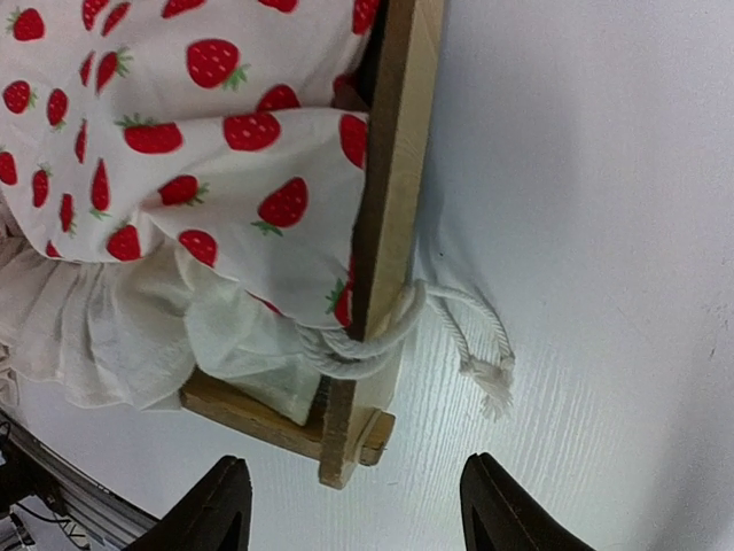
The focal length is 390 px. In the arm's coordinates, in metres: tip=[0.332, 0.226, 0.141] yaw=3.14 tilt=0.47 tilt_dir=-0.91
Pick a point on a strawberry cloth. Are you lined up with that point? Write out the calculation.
Strawberry cloth: at (162, 121)
Where the gripper would land: (428, 337)
Error right in the picture ≈ -0.060 m
Error up in the picture ≈ 0.098 m
Picture right, in the arm's axes = (cos(yaw), sin(yaw)) = (cos(3.14), sin(3.14)) = (-1.000, 0.002)
Picture up, in the arm's axes = (-sin(yaw), cos(yaw)) = (-0.002, -1.000)
Move = error right · picture right + error up · picture up = -0.060 · (-1.000, 0.002) + 0.098 · (-0.002, -1.000) = (0.060, -0.098) m
Target = tip + move = (0.332, 0.226) + (0.060, -0.098) = (0.392, 0.128) m
Distance to move = √(0.060² + (-0.098)²) = 0.115 m
Lined up (within 0.02 m)? 0.115 ≥ 0.02, so no
